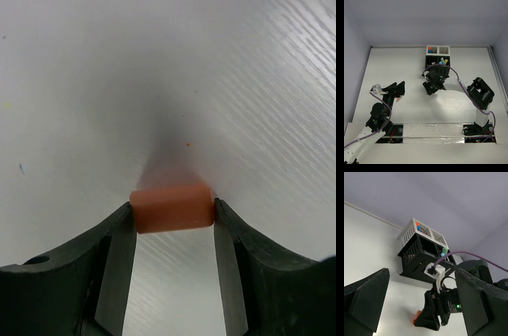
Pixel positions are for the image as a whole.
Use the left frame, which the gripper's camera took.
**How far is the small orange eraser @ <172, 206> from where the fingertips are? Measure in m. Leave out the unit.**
0.010

